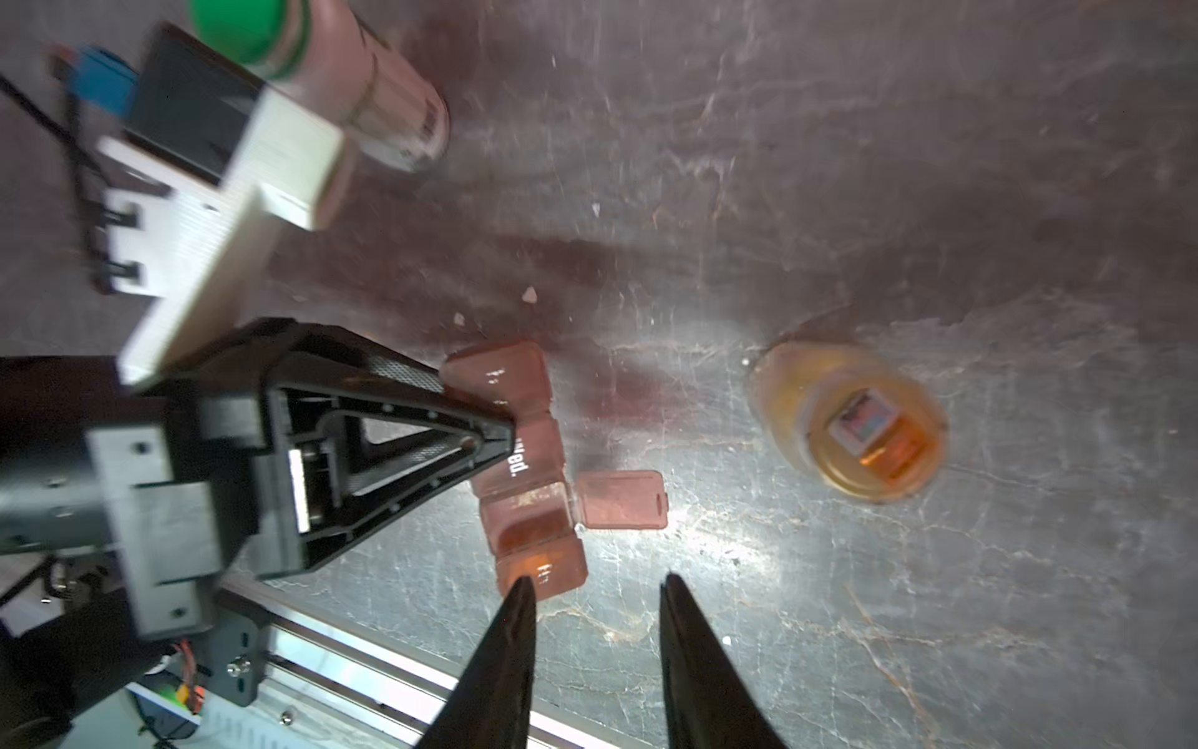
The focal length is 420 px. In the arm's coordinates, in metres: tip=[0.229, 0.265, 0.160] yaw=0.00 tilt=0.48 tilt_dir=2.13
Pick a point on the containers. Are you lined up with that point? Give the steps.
Containers: at (525, 474)
Where the gripper would land: (644, 471)
Offset right in the image ≈ -0.047 m
Offset up in the image ≈ 0.002 m
Image right, in the arm's axes = (cos(yaw), sin(yaw)) = (cos(0.00), sin(0.00)) = (1.000, 0.000)
Image up, in the arm's axes = (-sin(yaw), cos(yaw)) = (0.000, 1.000)
Move = offset right × image right + offset up × image up = -0.047 × (1.000, 0.000) + 0.002 × (0.000, 1.000) = (-0.047, 0.002) m
Goal = tip + move = (0.229, 0.265) + (-0.047, 0.002) = (0.182, 0.267) m
Length of the move = √((-0.047)² + 0.002²) = 0.047 m
Lined up (within 0.02 m)? 0.047 ≥ 0.02, so no
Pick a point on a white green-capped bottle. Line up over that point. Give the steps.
White green-capped bottle: at (324, 72)
Where the gripper would land: (644, 471)
Offset right in the image ≈ -0.126 m
Offset up in the image ≈ 0.157 m
Image right, in the arm's axes = (cos(yaw), sin(yaw)) = (cos(0.00), sin(0.00)) = (1.000, 0.000)
Image up, in the arm's axes = (-sin(yaw), cos(yaw)) = (0.000, 1.000)
Move = offset right × image right + offset up × image up = -0.126 × (1.000, 0.000) + 0.157 × (0.000, 1.000) = (-0.126, 0.157) m
Goal = tip + move = (0.229, 0.265) + (-0.126, 0.157) = (0.103, 0.422) m
Length of the move = √((-0.126)² + 0.157²) = 0.201 m
Lined up before moving (within 0.02 m)? 0.201 ≥ 0.02, so no
